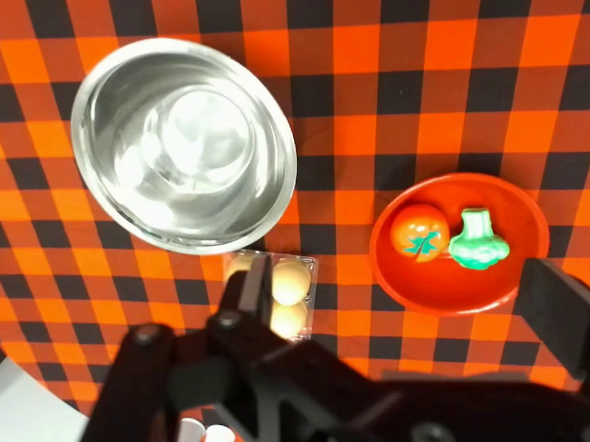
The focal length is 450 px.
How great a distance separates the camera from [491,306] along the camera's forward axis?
1.534ft

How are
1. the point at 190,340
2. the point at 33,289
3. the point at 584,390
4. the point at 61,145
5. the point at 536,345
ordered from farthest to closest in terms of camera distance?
the point at 33,289 → the point at 536,345 → the point at 61,145 → the point at 190,340 → the point at 584,390

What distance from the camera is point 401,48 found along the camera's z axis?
0.401 metres

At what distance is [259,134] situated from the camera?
17.67 inches

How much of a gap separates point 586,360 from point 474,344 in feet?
1.513

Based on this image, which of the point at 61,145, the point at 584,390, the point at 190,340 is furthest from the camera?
the point at 61,145

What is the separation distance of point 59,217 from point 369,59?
0.398 meters

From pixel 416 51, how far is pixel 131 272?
16.28 inches

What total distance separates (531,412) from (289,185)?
33.4cm

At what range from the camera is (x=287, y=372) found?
9.0 cm

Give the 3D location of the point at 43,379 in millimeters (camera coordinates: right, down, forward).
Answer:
(-380, 240, 696)

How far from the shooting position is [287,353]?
0.095 m

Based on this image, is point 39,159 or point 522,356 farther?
point 522,356

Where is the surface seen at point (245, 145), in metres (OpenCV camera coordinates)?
(-0.050, -0.077, 0.456)

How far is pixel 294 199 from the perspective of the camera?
1.595ft

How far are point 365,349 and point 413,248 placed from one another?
19.2 centimetres

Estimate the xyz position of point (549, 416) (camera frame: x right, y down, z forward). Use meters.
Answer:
(0.049, 0.037, 0.085)

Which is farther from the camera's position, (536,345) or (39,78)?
(536,345)

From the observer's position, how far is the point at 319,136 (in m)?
0.449

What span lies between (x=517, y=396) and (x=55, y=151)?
20.55 inches

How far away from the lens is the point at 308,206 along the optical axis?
48.8cm

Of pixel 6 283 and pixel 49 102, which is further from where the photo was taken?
pixel 6 283

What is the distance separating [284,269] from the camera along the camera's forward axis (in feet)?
1.577
